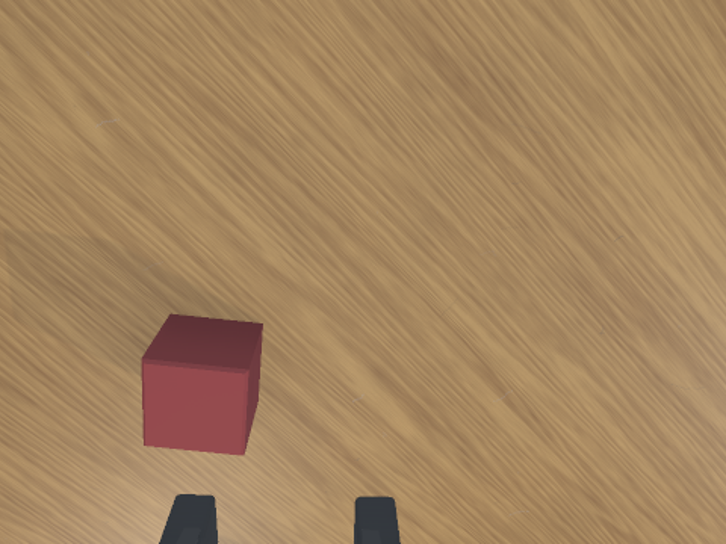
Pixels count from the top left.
Would the spot at [12, 523] be farther from the viewpoint than the block seen at [201, 384]? Yes
depth from camera for the spot at [14, 440]
Measure in inches. 11.8
Say the depth of the spot at [471, 381]. Measure in inches. 11.3
Depth estimate for the spot at [289, 82], please. Measure in inches. 9.3
Depth estimate for the spot at [614, 472], please. Measure in inches. 12.2
Looking at this photo, what's the depth of the spot at [723, 216], in inches? 10.2
is the spot at [292, 393] closer than 6 inches to the camera No
